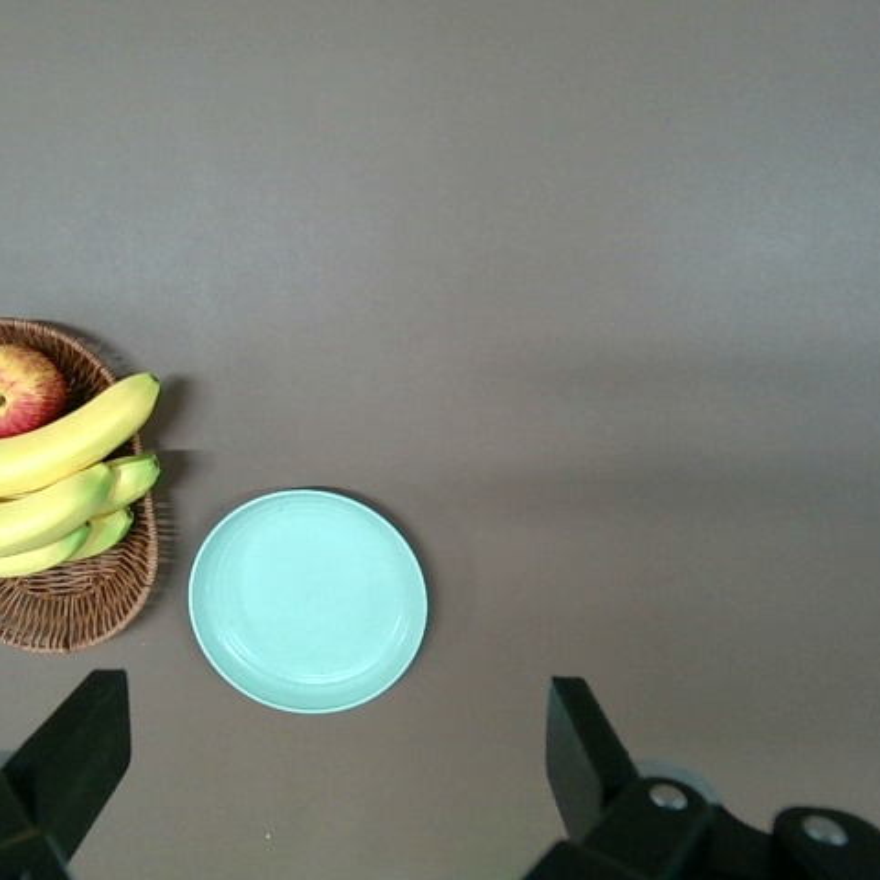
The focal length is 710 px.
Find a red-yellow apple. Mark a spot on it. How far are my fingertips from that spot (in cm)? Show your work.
Where the fingertips would meet: at (340, 716), depth ≈ 16.4 cm
Red-yellow apple: at (6, 389), depth ≈ 51.4 cm
Forward = object depth - fingertip depth = 51.4 - 16.4 = 35.0 cm
Right of the fingertips ≈ -26.5 cm
Down from the fingertips ≈ -10.5 cm
Straight-line distance = √(forward² + right² + down²) = √(35.0² + (-26.5)² + (-10.5)²) = 45.1 cm
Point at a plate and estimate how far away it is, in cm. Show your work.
Position in the image: (308, 594)
Edges: (189, 601), (426, 601)
Size in the image = 426 - 189 = 237 px
Real size ≈ 19.8 cm
Distance from the camera = focal length · real size / size in the image = 710 · 19.8 / 237 = 59.3 cm
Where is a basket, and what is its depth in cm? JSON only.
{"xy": [63, 609], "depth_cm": 61.1}
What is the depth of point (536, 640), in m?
0.610
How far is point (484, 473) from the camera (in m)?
0.583
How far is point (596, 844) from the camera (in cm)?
9.0
